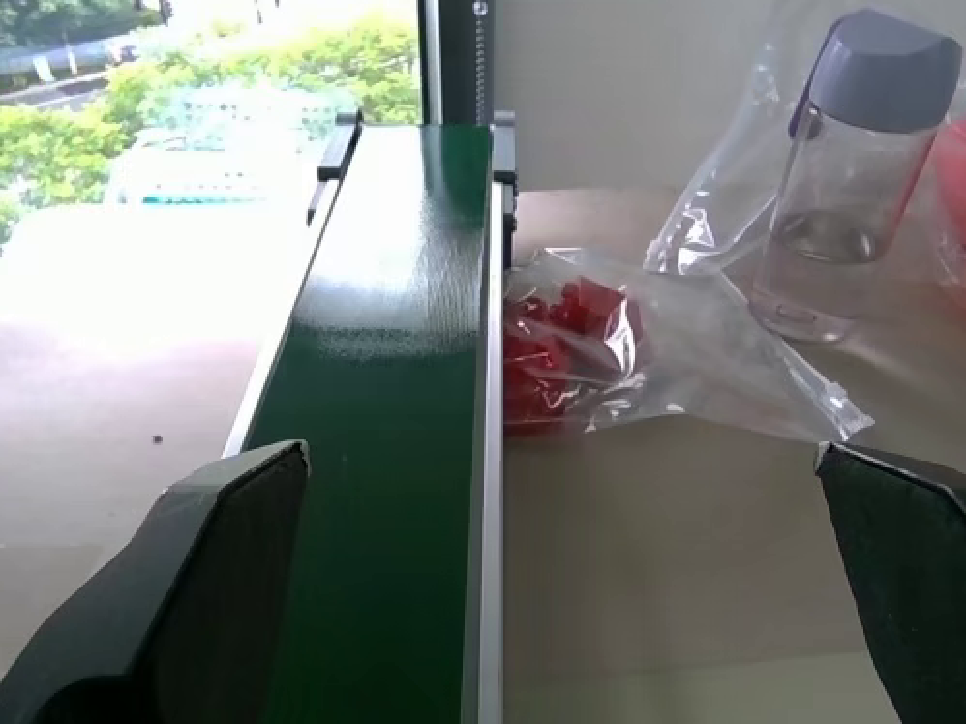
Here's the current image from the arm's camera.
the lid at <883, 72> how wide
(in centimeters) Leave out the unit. 6
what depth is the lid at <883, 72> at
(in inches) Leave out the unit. 13
